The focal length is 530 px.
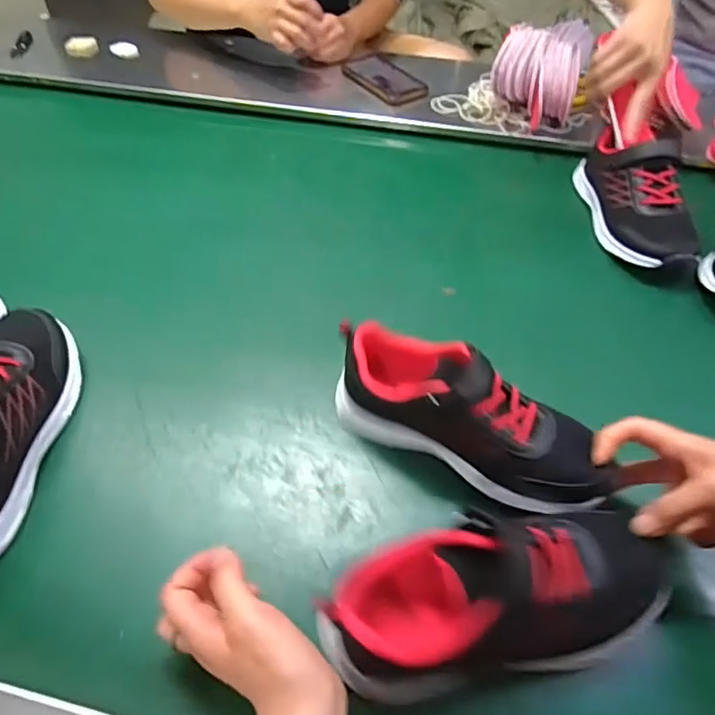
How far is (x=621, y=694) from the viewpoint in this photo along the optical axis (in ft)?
1.257

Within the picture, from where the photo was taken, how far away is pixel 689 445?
0.376 metres

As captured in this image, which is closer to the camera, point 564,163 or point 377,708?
point 377,708

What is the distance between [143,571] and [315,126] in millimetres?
703

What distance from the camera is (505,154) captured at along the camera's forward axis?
796mm

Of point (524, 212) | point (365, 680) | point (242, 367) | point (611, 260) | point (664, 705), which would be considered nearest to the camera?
point (365, 680)

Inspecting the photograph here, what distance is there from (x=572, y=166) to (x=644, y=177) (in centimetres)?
15.0

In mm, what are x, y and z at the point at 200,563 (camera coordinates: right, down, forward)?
(-100, 132, 338)

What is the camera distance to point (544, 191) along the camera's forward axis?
0.723m

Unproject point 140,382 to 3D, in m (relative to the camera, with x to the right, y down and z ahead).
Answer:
(-0.210, 0.024, 0.512)

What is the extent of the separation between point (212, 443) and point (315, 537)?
127 mm

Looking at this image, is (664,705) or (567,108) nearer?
(664,705)

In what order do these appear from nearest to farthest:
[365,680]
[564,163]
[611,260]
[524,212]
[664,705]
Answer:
[365,680], [664,705], [611,260], [524,212], [564,163]

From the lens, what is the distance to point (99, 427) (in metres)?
0.474

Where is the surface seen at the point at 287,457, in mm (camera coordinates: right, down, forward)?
(-61, 87, 462)

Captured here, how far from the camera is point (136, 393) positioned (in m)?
0.502

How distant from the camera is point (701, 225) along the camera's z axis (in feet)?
2.400

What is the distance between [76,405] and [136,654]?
230 mm

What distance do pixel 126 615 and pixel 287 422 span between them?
7.67 inches

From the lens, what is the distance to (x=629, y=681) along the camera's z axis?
15.26 inches

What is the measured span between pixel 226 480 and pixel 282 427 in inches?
2.69

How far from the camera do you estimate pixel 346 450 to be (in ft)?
1.537

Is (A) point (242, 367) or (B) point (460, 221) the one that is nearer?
(A) point (242, 367)
